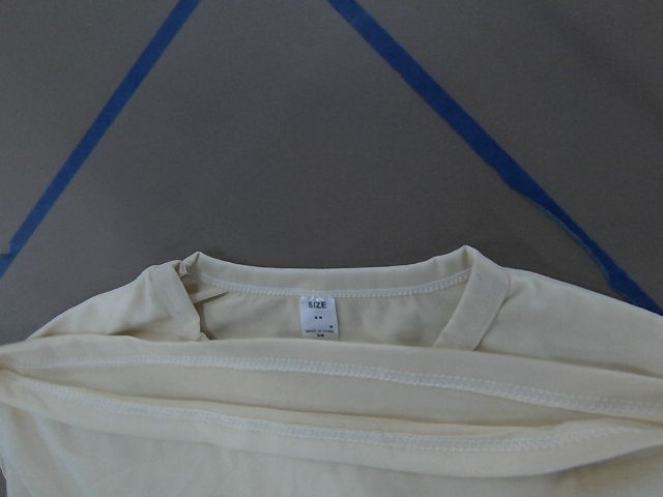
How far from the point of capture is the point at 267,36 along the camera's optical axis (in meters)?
0.253

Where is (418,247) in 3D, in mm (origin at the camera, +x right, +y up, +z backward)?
(44, -1, -247)

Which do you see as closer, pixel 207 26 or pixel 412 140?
pixel 412 140

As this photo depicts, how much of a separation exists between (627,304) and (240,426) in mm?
216

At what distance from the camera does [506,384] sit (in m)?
0.234

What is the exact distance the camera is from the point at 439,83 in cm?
23.3

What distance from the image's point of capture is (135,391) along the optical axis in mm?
305

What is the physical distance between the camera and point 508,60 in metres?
0.223

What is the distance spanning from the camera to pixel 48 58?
0.943 feet

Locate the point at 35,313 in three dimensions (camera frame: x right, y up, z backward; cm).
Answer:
(-19.9, -4.4, -32.1)

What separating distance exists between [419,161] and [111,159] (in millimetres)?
181

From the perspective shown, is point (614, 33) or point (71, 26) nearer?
point (614, 33)

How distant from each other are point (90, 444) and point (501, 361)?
0.270 metres

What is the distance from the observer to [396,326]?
0.837 ft

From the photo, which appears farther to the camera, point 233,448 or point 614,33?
point 233,448

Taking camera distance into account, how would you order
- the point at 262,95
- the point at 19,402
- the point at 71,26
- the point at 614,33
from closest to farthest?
the point at 614,33 < the point at 262,95 < the point at 71,26 < the point at 19,402

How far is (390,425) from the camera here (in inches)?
10.24

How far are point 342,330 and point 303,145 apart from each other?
0.338ft

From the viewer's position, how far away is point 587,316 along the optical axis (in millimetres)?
222

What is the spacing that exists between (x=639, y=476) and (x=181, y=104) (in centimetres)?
30.1

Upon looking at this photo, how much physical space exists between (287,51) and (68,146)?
149 mm

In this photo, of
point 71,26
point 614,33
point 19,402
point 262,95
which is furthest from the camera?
point 19,402

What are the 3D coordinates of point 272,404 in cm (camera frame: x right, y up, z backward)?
(-3.5, -9.2, -28.0)
